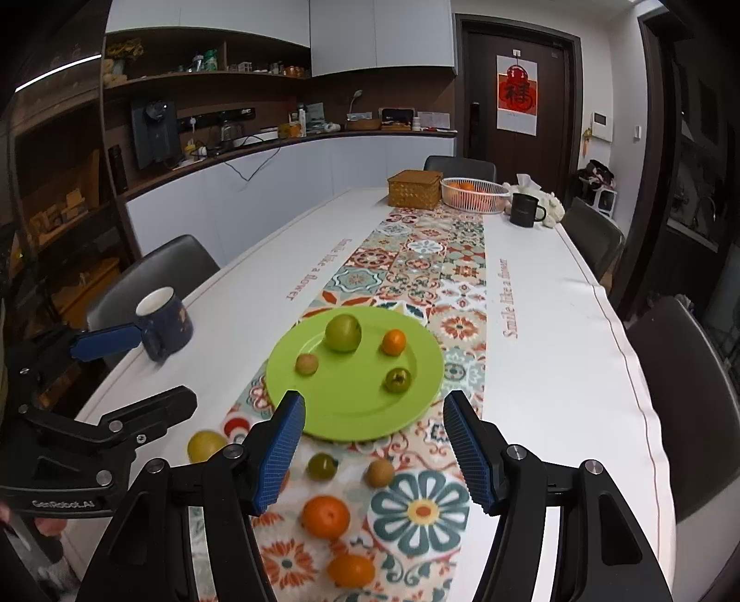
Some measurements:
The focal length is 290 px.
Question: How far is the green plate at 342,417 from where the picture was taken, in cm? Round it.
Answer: 29 centimetres

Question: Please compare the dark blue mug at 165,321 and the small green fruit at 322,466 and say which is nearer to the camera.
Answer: the small green fruit

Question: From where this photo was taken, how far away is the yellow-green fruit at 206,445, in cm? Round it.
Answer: 22 centimetres

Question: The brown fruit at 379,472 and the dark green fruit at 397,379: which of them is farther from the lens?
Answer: the dark green fruit

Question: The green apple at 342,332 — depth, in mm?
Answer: 355 millimetres

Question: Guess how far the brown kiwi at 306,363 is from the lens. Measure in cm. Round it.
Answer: 33 centimetres

